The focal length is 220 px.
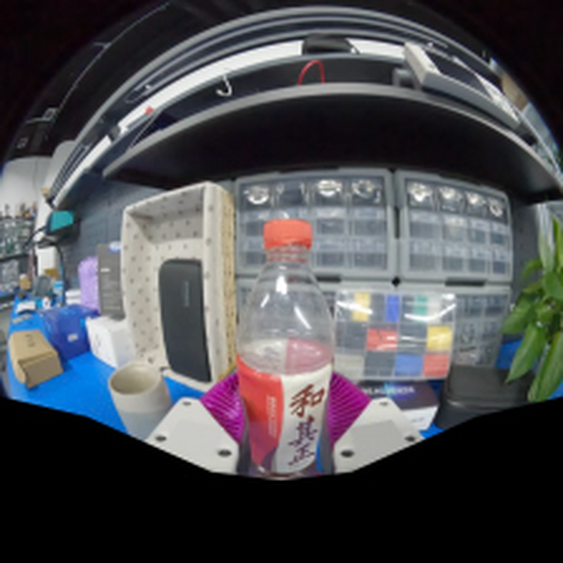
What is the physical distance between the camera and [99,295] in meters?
0.522

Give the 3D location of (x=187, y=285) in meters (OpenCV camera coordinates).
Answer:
(-0.178, 0.009, 0.382)

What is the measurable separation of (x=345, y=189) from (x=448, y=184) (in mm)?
237

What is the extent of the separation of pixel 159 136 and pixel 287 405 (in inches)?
19.56

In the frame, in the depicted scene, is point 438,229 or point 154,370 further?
point 438,229

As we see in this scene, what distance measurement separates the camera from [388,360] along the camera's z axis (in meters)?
0.336

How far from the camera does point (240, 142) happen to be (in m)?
0.379

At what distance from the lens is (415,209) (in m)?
0.359

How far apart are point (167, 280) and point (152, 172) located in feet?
1.081

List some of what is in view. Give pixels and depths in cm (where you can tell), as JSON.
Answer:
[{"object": "clear plastic red-capped water bottle", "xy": [285, 340]}, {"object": "small white cup", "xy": [139, 395], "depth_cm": 19.0}]

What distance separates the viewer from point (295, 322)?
0.095 meters

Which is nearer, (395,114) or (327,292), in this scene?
(395,114)

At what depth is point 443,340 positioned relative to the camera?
0.999 ft

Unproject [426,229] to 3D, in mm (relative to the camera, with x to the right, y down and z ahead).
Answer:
(281, -99, 356)

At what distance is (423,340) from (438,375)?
85mm

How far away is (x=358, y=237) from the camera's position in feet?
1.315

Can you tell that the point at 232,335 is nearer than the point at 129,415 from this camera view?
No

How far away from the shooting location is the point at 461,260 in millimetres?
333
